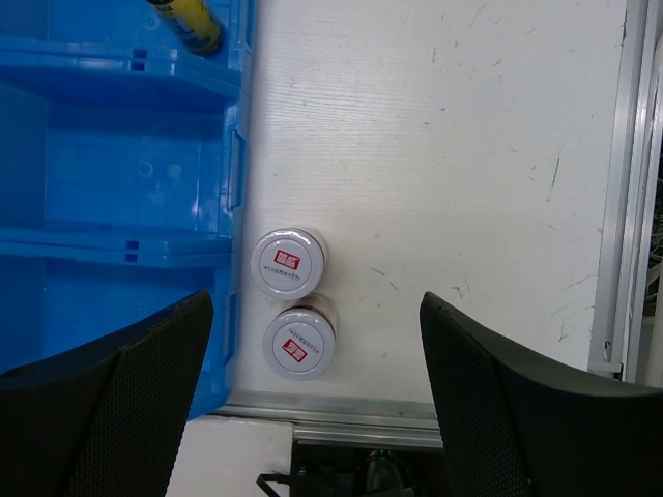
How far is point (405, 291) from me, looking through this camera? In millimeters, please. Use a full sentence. From the viewpoint of this photo, point (405, 291) is 432 mm away.
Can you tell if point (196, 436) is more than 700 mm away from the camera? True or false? false
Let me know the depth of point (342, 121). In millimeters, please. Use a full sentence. From the lens, point (342, 121) is about 420 mm away.
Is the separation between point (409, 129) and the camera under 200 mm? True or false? false
